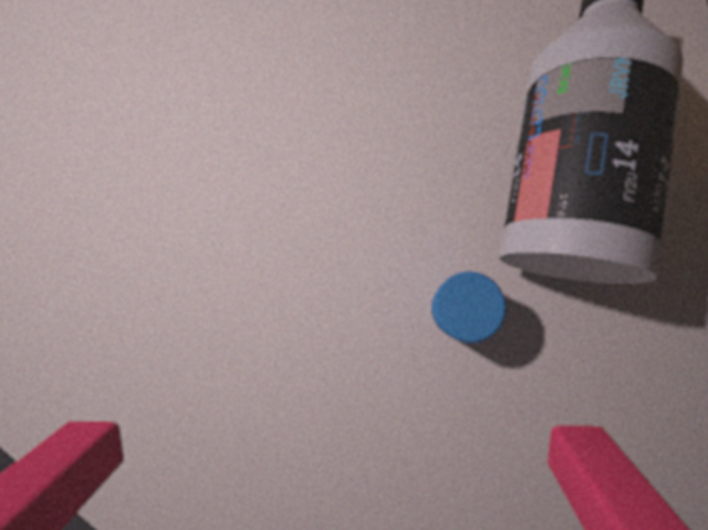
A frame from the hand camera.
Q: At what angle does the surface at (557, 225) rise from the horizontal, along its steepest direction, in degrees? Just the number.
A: 32
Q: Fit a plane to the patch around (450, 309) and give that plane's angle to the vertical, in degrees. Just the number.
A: 90
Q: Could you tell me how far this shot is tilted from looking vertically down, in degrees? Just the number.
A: 11
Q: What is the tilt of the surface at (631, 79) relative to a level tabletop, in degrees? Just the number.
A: 2
